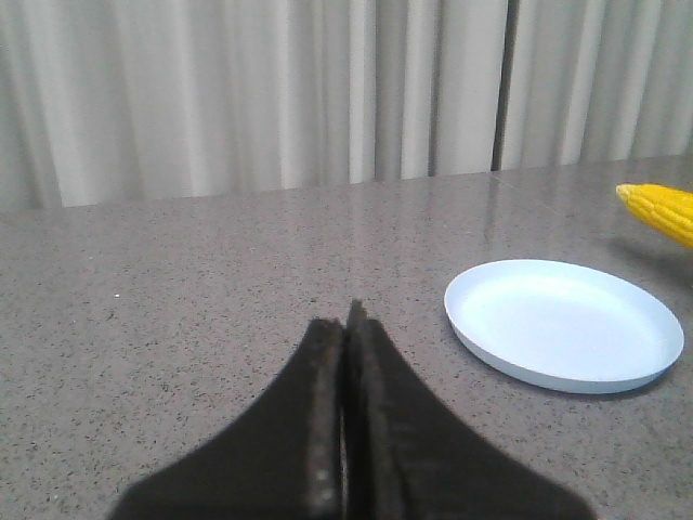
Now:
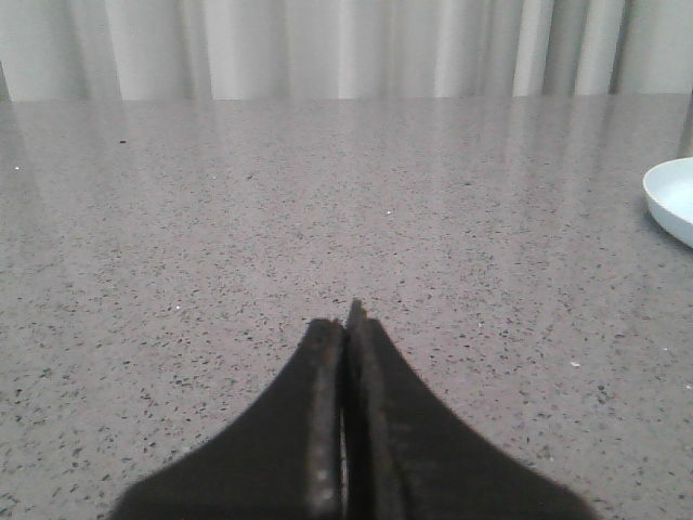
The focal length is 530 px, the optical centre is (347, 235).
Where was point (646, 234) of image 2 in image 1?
[446, 344]
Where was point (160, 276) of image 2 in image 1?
[35, 461]
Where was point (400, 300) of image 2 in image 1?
hidden
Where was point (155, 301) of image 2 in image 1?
[34, 492]
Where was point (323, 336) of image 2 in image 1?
on the gripper
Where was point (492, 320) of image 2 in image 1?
hidden
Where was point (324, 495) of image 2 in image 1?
on the gripper
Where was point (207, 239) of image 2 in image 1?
[76, 406]
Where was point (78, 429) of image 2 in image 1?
out of view
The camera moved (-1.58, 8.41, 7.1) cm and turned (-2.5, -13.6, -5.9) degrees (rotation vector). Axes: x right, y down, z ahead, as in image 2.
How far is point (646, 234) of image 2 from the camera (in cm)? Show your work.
In image 1: (446, 344)
Lens distortion: small
With the camera's turn undone = (446, 344) rotated by (2.5, 13.6, 5.9) degrees = (571, 344)
Disparity in y = 344 - 234 = 110 px
Pixels from centre = 344 - 235 = 109 px
Depth = (focal length * move down - pixels from centre * move ahead) / disparity = (530 * 8.41 - 109 * 7.1) / 110 = (4457.3 - 773.9) / 110 = 3683.4 / 110 = 33.5 cm
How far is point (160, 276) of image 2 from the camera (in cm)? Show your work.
In image 1: (35, 461)
Lens distortion: small
With the camera's turn undone = (35, 461) rotated by (2.5, 13.6, 5.9) degrees = (172, 389)
Disparity in y = 389 - 276 = 113 px
Pixels from centre = 389 - 235 = 154 px
Depth = (focal length * move down - pixels from centre * move ahead) / disparity = (530 * 8.41 - 154 * 7.1) / 113 = (4457.3 - 1093.4) / 113 = 3363.9 / 113 = 29.8 cm
